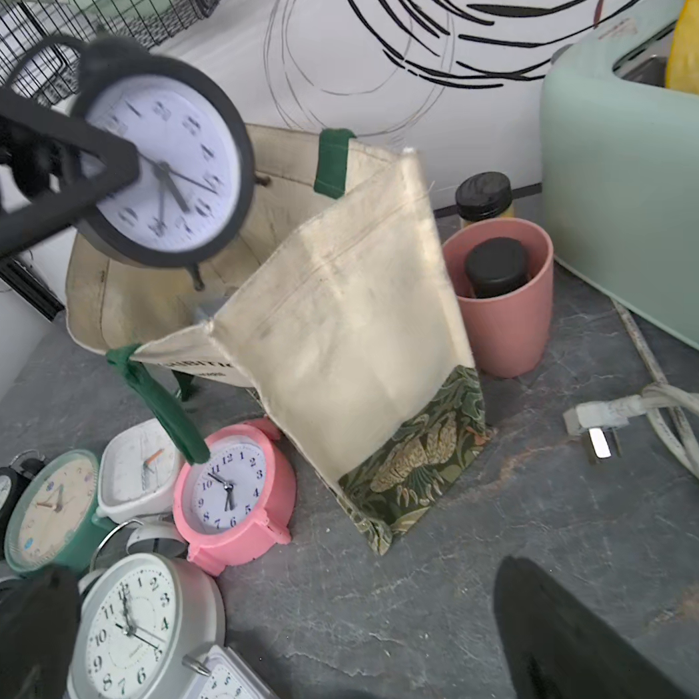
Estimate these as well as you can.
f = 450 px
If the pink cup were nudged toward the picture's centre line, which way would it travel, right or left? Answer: Left.
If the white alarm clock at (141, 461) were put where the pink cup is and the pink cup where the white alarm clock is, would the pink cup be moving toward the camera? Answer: No.
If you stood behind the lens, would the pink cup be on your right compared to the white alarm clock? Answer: Yes.
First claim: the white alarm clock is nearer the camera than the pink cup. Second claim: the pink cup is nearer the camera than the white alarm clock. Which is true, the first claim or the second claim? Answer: The second claim.
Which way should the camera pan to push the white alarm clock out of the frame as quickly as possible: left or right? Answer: Right.
